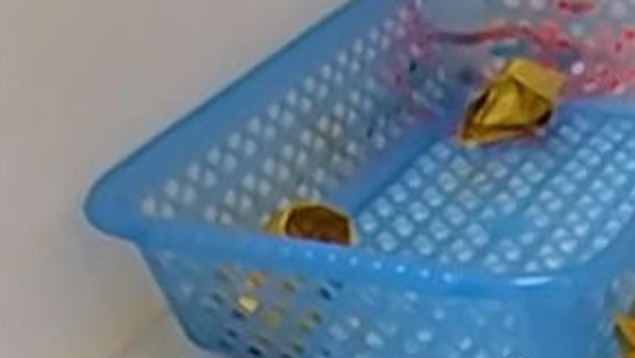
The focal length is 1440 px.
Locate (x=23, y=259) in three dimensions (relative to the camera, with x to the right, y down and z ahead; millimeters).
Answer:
(-121, 33, 608)

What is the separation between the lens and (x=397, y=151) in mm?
762

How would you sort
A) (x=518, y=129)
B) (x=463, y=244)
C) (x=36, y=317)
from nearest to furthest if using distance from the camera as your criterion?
1. (x=36, y=317)
2. (x=463, y=244)
3. (x=518, y=129)

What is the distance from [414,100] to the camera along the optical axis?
31.23 inches

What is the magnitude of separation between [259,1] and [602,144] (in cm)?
19.2

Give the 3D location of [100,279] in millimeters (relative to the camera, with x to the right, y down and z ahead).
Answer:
(-94, 44, 636)

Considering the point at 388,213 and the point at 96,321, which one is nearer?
the point at 96,321

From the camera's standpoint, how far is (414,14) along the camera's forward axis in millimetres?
794

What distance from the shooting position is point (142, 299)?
64.7 centimetres

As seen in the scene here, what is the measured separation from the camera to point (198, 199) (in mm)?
647

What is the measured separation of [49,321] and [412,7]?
0.944 ft

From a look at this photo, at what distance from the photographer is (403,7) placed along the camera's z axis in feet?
2.57

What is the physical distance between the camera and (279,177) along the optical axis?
2.287ft

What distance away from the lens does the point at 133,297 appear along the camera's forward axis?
2.120 ft

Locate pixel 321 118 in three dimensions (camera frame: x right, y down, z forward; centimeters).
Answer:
(0.2, -3.0, 72.2)

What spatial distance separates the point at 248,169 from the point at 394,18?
0.482 feet

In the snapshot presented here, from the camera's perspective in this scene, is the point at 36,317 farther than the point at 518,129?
No

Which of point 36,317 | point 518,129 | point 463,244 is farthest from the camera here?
point 518,129

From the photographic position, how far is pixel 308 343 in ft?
1.91

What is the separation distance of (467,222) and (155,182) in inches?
6.17

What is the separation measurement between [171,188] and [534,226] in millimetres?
172

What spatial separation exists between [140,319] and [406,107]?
8.46 inches
